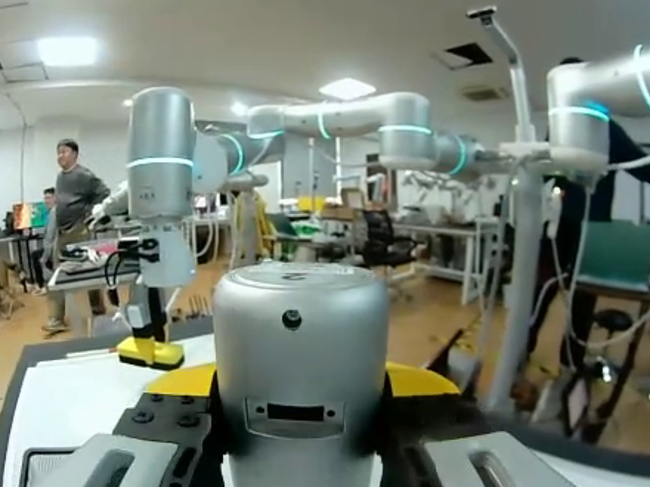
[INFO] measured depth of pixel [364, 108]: 0.68m
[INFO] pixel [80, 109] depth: 3.14m
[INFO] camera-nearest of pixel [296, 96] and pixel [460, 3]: Pixel [460, 3]
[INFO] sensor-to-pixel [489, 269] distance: 3.20m
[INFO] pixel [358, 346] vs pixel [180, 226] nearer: Pixel [358, 346]
